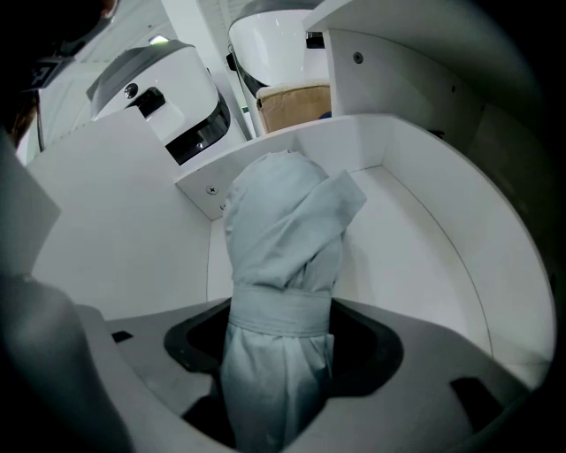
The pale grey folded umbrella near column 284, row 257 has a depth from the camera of 8 centimeters.
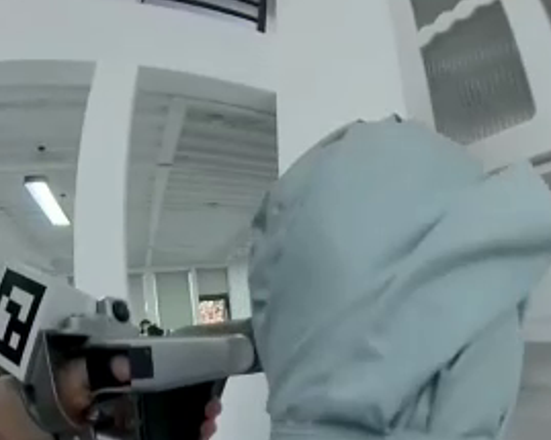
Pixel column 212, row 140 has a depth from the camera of 279 centimeters.
